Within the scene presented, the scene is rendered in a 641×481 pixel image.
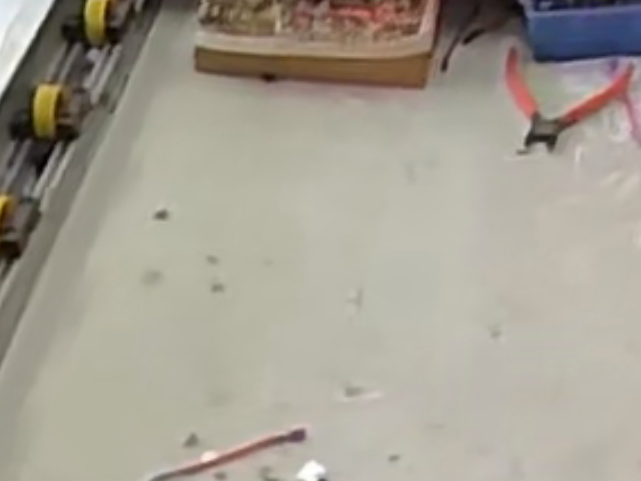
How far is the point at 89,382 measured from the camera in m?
1.007

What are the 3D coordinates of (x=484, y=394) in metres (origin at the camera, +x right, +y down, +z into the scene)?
(0.113, 0.106, 1.008)

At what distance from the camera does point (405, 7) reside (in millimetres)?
1340

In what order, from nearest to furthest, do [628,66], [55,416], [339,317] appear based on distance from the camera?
[55,416] < [339,317] < [628,66]

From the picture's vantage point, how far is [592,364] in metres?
1.029

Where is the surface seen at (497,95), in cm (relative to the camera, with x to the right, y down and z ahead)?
(15.7, -12.8, 130.7)

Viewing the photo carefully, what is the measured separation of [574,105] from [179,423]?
48.3 centimetres

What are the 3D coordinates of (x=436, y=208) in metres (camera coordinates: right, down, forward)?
(0.094, -0.025, 1.187)

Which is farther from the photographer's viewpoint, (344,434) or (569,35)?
(569,35)

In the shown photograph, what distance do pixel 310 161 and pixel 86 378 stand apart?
319mm

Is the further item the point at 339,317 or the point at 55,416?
the point at 339,317

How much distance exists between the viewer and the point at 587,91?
1.285 m

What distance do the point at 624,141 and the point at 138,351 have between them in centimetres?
46.8

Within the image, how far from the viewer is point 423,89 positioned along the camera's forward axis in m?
1.317

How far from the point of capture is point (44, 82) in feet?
4.112

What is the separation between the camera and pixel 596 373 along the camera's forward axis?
102.1 cm

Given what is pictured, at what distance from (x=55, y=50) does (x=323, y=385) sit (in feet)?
1.382

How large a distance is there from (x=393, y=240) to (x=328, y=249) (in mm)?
53

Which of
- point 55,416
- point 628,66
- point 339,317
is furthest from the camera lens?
point 628,66

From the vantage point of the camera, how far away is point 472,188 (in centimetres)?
120.8

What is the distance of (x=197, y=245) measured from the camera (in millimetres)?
1143

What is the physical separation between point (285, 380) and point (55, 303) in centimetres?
17.5

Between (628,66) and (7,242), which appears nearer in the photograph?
(7,242)
